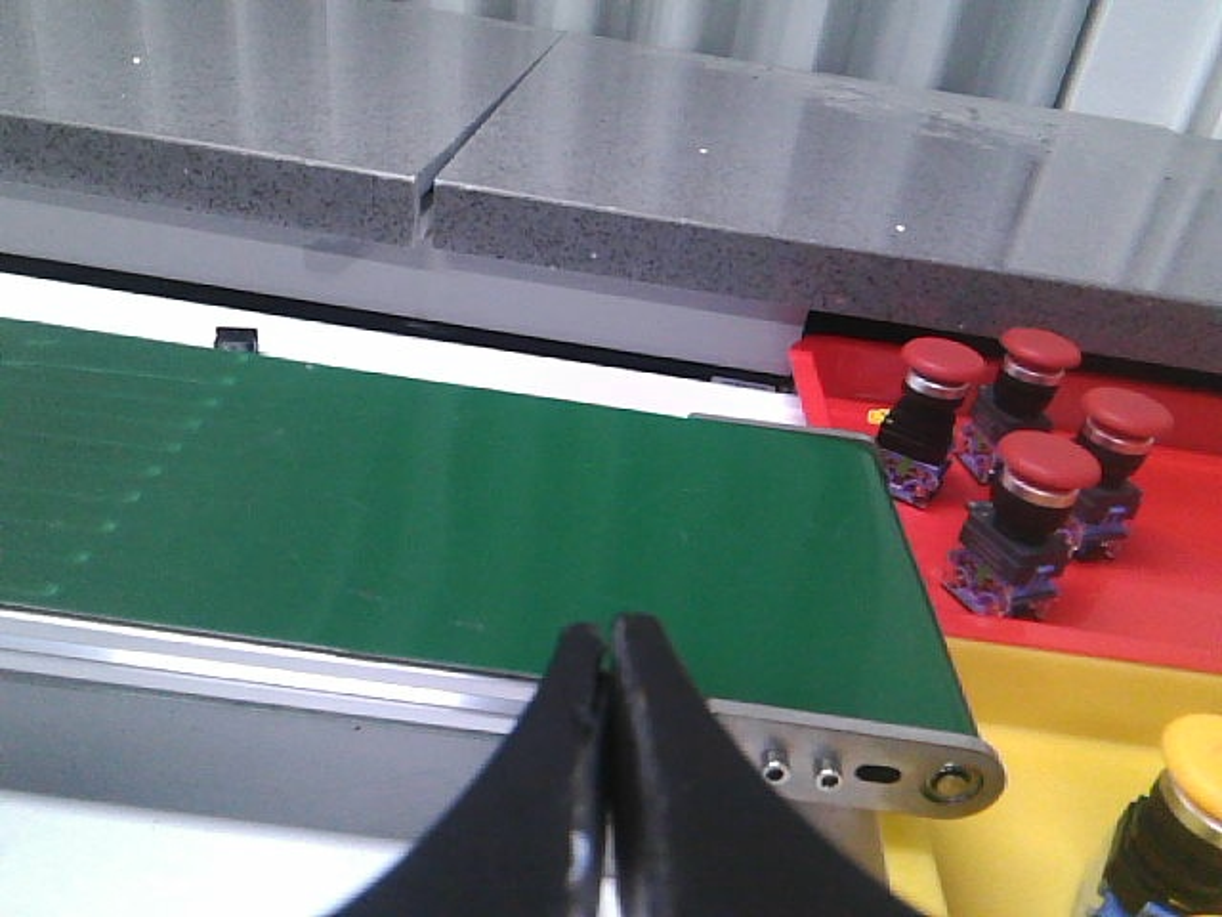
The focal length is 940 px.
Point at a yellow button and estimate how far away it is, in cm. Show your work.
Position in the image: (1190, 736)
Edges: (1191, 715), (1191, 801)
Span in pixels = 801 - 715 = 86 px
True span ≈ 2.4 cm
Depth = focal length · true span / span in pixels = 940 · 2.4 / 86 = 26.2 cm
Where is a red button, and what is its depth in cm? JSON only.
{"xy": [1051, 463], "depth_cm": 35.9}
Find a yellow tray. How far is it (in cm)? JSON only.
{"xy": [1075, 725], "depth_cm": 34.2}
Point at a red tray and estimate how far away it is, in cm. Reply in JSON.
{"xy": [1142, 606], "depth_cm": 41.6}
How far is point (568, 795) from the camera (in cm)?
7.6
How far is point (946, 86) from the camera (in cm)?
104.2
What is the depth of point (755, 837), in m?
0.070
